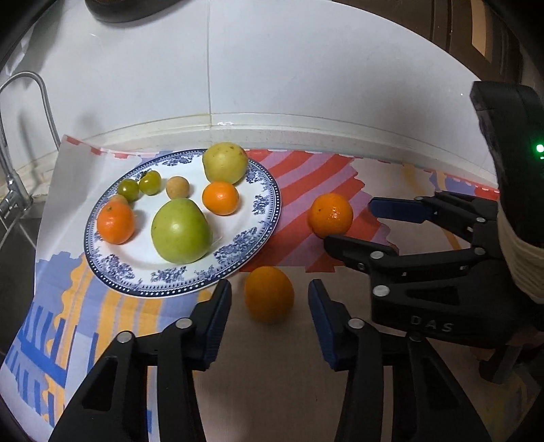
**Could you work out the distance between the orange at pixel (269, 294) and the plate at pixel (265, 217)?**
81 mm

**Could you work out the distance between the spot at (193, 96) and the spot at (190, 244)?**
222 mm

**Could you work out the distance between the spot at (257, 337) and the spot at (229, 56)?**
302 mm

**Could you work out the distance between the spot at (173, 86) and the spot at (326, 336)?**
320 mm

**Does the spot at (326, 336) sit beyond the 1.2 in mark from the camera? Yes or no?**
Yes

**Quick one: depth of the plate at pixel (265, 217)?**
185 mm

